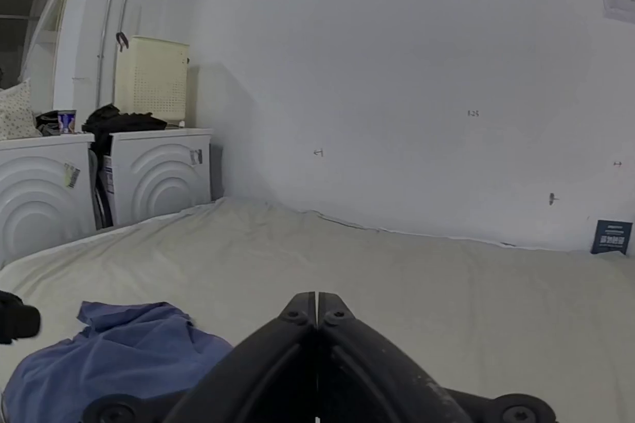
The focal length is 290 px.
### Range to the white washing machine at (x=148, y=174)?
Estimated at 115.3 cm.

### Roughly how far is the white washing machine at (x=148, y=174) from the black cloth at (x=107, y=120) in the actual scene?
30.8 cm or so.

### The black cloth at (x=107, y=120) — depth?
Depth: 104.3 cm.

